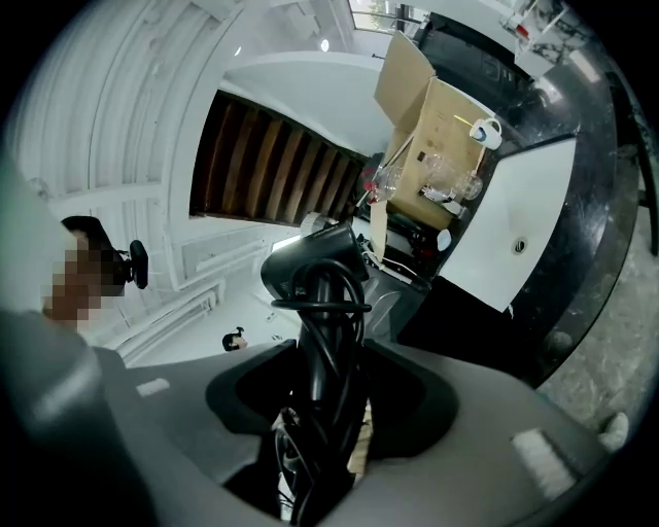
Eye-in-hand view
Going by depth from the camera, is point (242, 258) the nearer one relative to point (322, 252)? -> No.
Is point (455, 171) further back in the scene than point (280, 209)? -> No.
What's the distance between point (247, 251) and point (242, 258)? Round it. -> 0.2 m.
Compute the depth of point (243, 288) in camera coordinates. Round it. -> 2.6 m.
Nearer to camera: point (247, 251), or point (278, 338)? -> Point (278, 338).
